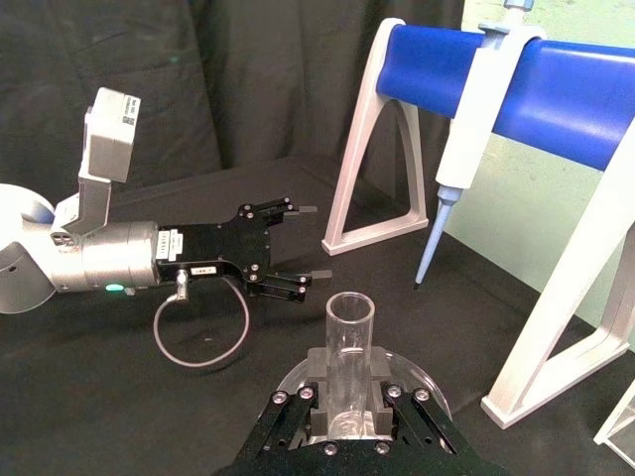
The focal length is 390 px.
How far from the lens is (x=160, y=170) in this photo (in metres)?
0.715

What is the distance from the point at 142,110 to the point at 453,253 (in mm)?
544

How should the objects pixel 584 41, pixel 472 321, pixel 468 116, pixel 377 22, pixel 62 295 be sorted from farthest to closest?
pixel 377 22 → pixel 584 41 → pixel 62 295 → pixel 472 321 → pixel 468 116

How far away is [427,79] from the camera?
36.9 cm

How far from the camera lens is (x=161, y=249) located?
0.330 meters

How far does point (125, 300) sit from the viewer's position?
0.456 meters

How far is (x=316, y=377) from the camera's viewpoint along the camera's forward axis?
0.145 m

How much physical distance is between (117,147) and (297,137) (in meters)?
0.612

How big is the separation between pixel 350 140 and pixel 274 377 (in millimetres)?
280

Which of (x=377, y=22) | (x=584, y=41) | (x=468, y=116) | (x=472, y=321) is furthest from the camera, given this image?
(x=377, y=22)

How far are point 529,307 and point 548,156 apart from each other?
397mm

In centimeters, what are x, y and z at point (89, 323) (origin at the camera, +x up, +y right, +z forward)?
(-9.4, -25.0, 42.6)

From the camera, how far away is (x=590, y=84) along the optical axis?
0.812 feet

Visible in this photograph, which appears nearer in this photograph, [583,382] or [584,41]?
[583,382]

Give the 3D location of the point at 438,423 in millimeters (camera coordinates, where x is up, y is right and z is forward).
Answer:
(-60, 39, 125)

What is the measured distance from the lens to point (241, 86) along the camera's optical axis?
71.7 cm

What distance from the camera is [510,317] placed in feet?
1.383

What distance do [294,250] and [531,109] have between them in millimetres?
335

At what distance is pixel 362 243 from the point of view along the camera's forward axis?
0.541 meters

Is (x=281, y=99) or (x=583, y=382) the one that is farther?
(x=281, y=99)

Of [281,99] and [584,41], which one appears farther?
[281,99]

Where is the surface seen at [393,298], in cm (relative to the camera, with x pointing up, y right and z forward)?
(-7.0, 8.9, 45.3)

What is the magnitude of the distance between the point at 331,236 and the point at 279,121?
360mm
